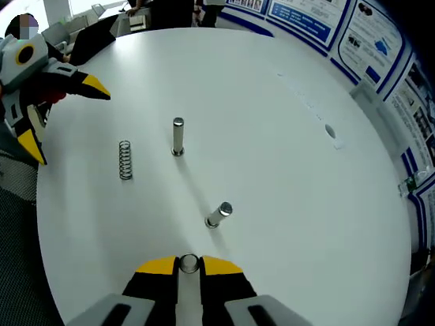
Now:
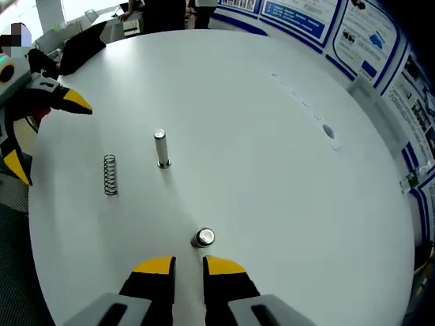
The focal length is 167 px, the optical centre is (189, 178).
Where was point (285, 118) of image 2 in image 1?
[290, 116]
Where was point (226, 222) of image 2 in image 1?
[236, 209]
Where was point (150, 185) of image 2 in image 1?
[164, 171]
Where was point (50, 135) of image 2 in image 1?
[61, 120]
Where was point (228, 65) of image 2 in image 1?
[237, 63]
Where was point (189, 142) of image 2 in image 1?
[202, 133]
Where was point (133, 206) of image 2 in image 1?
[147, 190]
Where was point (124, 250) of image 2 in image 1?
[137, 233]
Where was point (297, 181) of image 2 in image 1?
[300, 175]
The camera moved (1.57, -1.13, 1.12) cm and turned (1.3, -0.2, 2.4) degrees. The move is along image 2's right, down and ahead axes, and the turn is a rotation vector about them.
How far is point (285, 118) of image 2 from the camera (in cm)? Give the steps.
Same point in image 1: (290, 116)
Lens distortion: too large to triangulate
Depth: about 26.7 cm
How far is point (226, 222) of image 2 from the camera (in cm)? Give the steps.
Same point in image 1: (236, 209)
Lens distortion: small
With the camera's turn undone = (236, 209) rotated by (-1.3, 0.2, -2.4) degrees = (238, 211)
Disparity in x = 238 - 226 = 12 px
Pixels from centre = 238 - 189 = 49 px
Depth = (focal length * move right - pixels from centre * move ahead) / disparity = (167 * 1.57 - 49 * 1.12) / 12 = (262.19 - 54.88) / 12 = 207.31 / 12 = 17.3 cm
